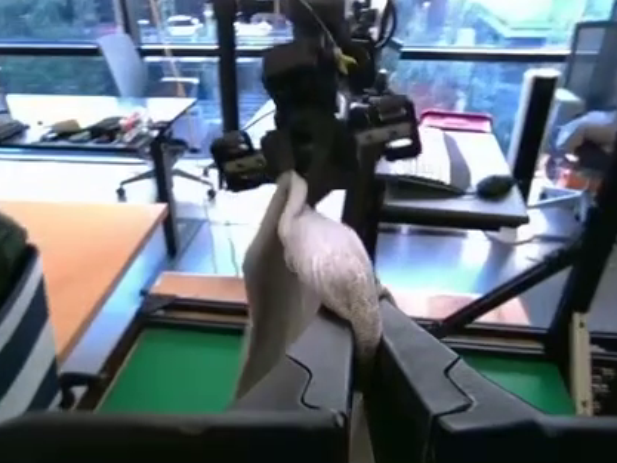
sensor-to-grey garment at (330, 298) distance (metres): 0.096
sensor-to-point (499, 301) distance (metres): 0.774
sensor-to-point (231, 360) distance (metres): 0.810
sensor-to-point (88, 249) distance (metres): 1.084
